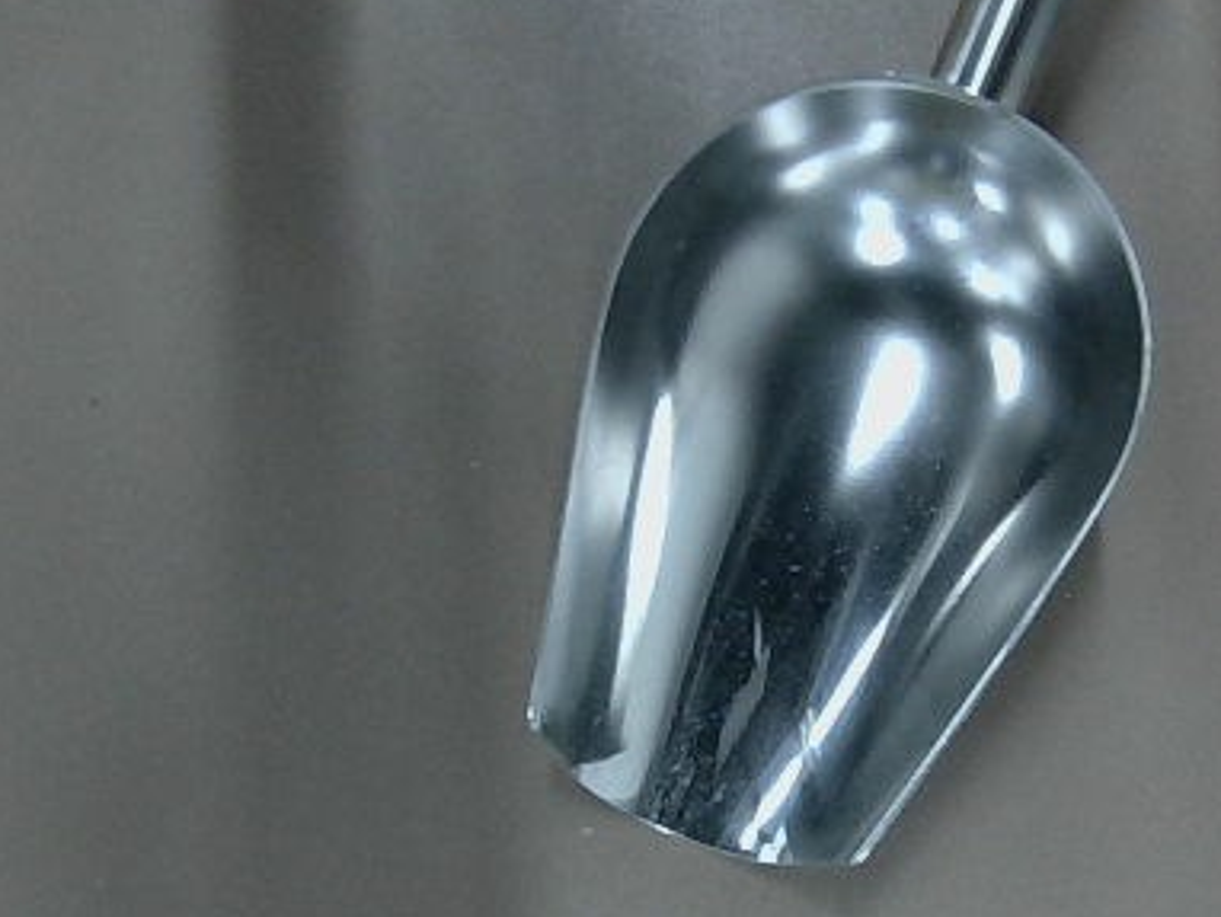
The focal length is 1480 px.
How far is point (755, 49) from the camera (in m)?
0.30
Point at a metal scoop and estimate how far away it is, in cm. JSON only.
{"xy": [832, 487], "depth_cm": 27.7}
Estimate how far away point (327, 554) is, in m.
0.30
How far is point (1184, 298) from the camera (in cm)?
30.2
